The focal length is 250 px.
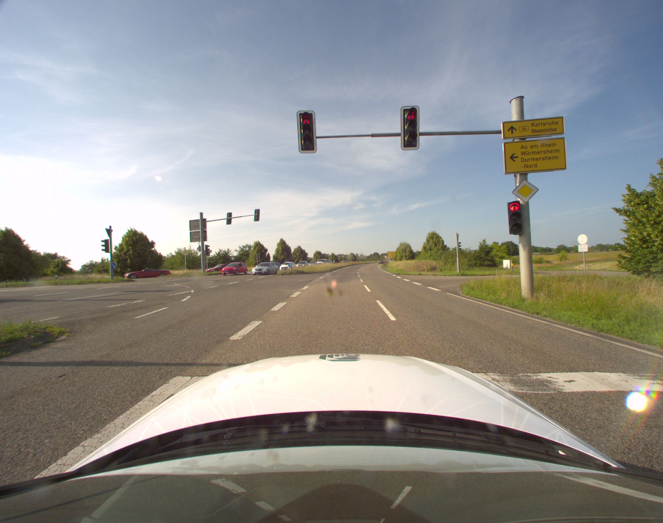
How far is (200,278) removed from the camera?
2355cm

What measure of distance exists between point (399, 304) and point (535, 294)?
4.97 meters

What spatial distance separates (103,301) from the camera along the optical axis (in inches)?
395

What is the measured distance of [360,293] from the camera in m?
11.7

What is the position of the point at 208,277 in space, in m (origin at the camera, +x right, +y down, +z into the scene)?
(-12.87, 1.77, 24.98)

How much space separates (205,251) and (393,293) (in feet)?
82.8

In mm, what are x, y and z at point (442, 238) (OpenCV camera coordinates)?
(19055, -3892, 44402)

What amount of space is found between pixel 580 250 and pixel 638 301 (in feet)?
40.6

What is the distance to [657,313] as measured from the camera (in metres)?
5.07

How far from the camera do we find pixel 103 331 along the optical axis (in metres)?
5.55

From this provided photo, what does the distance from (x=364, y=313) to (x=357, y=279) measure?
13406 millimetres

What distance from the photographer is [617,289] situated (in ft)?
25.6

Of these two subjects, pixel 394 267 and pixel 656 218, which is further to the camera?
pixel 394 267

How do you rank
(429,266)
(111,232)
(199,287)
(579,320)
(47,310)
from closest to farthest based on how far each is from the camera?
(579,320) → (47,310) → (199,287) → (111,232) → (429,266)

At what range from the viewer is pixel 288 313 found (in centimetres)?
726

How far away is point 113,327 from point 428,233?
4602 cm

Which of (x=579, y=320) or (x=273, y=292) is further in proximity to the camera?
(x=273, y=292)

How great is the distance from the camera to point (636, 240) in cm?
1123

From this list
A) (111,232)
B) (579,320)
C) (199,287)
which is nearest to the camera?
(579,320)

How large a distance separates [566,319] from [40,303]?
1775cm

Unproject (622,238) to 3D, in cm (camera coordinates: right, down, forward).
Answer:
(1476, -108, 1280)

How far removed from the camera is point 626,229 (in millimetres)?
12348

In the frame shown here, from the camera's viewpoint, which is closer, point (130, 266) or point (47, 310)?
point (47, 310)
